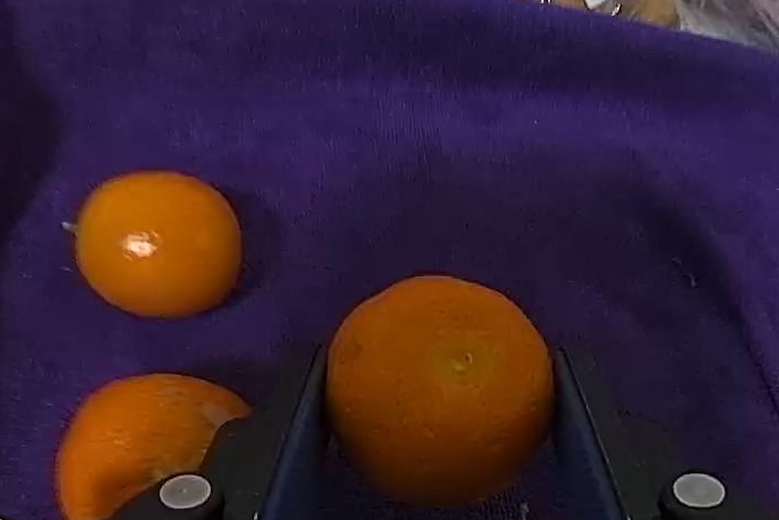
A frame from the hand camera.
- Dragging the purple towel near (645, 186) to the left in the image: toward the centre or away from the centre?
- toward the centre
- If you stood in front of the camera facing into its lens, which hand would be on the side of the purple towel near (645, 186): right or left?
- left
